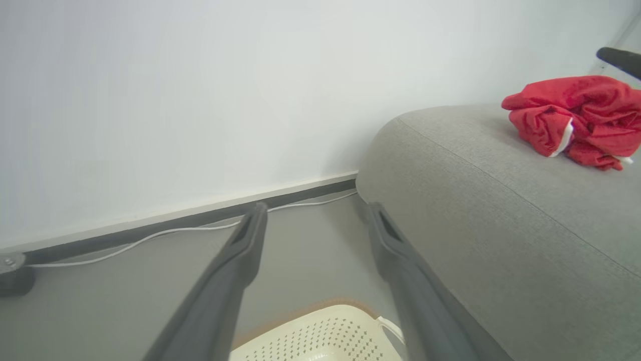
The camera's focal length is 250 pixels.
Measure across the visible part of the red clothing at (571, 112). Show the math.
True size ≈ 14.4 cm
Edge pixels: (571, 76), (571, 159)
Apparent size = 159 − 76 = 83 px
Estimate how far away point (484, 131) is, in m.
0.491
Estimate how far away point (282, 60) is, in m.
0.511
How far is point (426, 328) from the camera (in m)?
0.061
